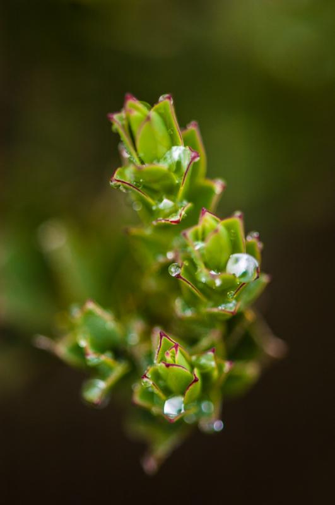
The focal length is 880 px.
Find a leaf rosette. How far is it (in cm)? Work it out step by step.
Pixel: (161, 162)
Edges: (129, 94), (185, 216)
Size in the image = √((185 - 129)² + (216 - 94)²) = 134 px
Real size ≈ 1.2 cm
Depth = focal length × real size / size in the image = 880 × 1.2 / 134 = 7.9 cm
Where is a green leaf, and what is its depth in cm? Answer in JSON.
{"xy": [197, 146], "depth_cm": 8.0}
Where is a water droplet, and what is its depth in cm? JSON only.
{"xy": [242, 267], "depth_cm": 7.5}
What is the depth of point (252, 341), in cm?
9.3
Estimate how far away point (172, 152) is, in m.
0.076
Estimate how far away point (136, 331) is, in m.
0.091
